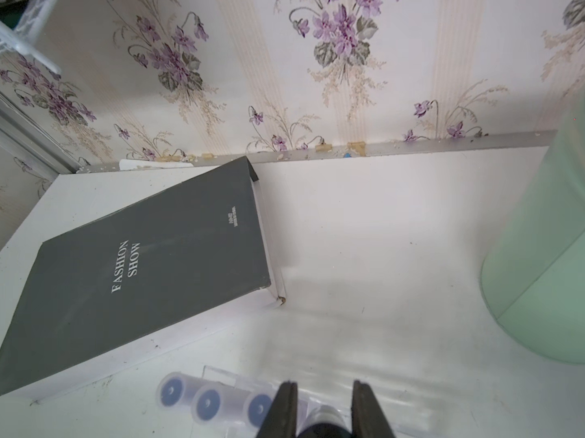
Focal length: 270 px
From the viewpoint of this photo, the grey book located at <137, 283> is 264 mm away.
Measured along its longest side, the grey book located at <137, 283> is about 272 mm.
